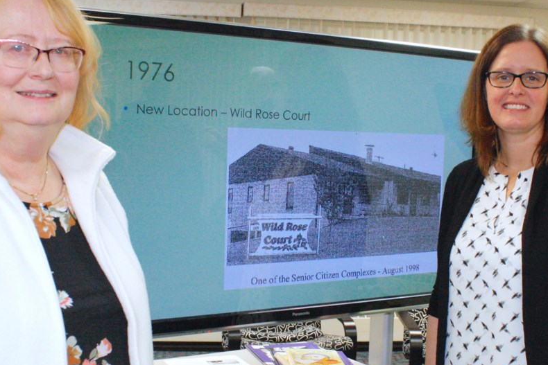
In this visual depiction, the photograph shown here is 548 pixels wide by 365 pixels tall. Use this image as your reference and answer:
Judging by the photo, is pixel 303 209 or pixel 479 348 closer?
pixel 479 348

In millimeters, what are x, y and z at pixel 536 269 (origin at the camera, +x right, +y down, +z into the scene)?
(675, 223, 1511)

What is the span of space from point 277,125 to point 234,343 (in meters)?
1.87

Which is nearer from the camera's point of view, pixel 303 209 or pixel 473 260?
pixel 473 260

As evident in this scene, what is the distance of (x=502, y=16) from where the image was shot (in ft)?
18.5

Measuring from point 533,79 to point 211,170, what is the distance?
3.19 feet

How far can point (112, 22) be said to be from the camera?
5.35 feet

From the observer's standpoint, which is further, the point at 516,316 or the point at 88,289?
the point at 516,316

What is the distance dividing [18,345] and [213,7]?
4.47 metres

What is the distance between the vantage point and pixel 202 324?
1.84 meters

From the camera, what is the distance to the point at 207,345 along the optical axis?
502 cm

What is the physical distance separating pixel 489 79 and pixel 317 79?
1.84 feet

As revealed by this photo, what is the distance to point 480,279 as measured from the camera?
1.61 m

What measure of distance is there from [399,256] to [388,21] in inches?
142

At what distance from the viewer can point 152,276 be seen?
70.3 inches

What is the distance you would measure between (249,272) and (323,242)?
30 cm

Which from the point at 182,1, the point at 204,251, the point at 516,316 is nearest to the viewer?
the point at 516,316

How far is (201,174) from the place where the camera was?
1819mm

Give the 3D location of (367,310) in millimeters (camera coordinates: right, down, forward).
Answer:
(350, 478, 2175)

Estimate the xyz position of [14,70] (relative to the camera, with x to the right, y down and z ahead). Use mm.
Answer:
(-499, -216, 1114)

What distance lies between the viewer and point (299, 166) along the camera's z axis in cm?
198

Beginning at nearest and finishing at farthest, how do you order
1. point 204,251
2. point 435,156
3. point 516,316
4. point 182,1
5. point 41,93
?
point 41,93, point 516,316, point 204,251, point 435,156, point 182,1

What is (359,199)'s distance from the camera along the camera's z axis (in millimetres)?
2114
